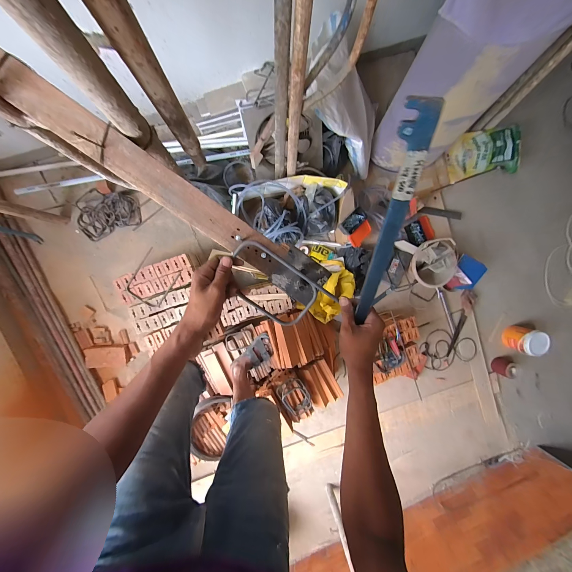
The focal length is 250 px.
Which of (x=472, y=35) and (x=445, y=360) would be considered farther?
(x=445, y=360)

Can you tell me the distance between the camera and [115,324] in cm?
131.0

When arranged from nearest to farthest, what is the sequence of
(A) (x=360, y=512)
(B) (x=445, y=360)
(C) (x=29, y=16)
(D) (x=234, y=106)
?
(C) (x=29, y=16) < (A) (x=360, y=512) < (D) (x=234, y=106) < (B) (x=445, y=360)

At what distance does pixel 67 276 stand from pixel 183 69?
3.705 ft

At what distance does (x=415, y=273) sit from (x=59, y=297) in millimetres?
1880

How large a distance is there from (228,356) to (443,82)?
146.5 cm

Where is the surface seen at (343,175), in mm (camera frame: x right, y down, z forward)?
(317, -605, 1341)

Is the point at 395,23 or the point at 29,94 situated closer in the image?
the point at 29,94

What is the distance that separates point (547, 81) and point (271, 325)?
2.17m

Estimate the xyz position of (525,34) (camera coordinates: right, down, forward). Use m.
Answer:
(0.728, -0.763, 0.744)

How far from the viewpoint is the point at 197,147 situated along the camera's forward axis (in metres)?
0.56

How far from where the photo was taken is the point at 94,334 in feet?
4.28

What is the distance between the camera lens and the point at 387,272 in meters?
1.41

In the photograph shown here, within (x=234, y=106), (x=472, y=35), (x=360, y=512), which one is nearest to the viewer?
(x=360, y=512)

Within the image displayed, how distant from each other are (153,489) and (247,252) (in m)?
0.47

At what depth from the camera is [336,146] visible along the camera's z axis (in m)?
1.17

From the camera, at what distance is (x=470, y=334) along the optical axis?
158.4 centimetres

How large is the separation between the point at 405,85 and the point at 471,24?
32.4 centimetres

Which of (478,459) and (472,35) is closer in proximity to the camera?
(472,35)

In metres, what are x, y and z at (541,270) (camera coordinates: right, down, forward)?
(1.640, -0.096, 1.577)

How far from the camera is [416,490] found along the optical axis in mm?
1616

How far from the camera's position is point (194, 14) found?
82.7 centimetres

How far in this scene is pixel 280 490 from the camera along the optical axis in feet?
1.88
